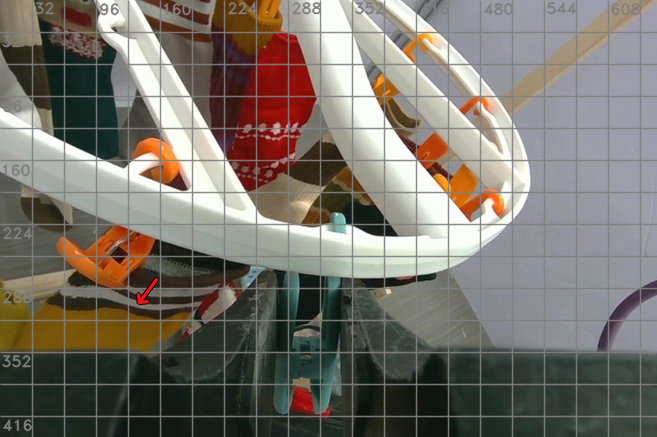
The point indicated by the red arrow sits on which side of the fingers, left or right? Left
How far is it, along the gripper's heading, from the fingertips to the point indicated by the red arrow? About 12 mm
